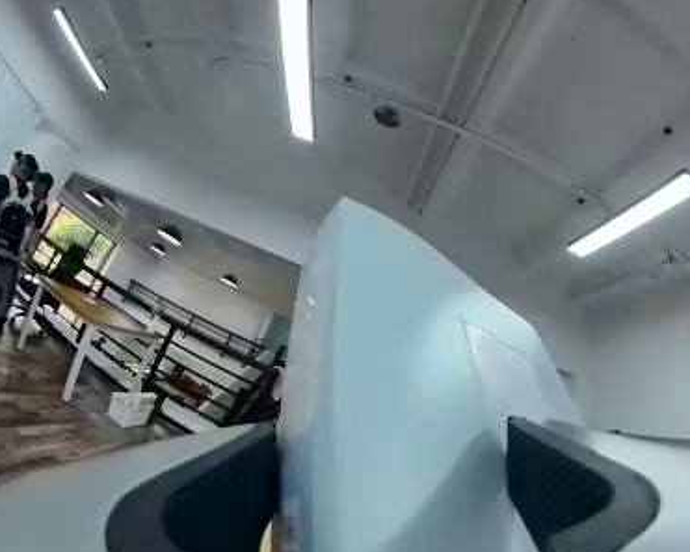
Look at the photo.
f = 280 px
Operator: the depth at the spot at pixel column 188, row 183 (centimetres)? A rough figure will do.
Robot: approximately 371cm
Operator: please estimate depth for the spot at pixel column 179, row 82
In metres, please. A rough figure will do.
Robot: approximately 3.53m
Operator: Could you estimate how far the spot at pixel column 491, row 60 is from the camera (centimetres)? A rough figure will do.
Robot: approximately 157cm
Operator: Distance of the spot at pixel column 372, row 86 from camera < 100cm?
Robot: no
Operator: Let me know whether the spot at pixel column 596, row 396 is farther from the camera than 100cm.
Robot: yes
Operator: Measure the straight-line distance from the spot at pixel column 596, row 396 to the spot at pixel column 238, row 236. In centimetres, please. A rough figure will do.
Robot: approximately 494cm
